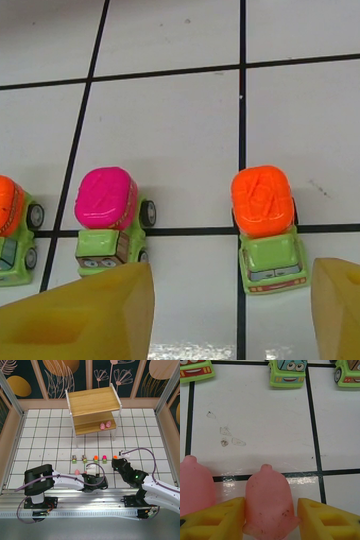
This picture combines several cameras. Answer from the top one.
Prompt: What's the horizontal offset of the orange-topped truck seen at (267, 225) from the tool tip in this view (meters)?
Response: 0.016 meters right

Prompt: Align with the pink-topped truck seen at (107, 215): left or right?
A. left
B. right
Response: A. left

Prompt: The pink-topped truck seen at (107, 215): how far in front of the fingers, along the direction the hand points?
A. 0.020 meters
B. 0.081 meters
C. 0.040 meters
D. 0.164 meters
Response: B. 0.081 meters

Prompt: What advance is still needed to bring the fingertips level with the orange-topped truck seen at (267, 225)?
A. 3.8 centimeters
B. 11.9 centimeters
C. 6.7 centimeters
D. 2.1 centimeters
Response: C. 6.7 centimeters

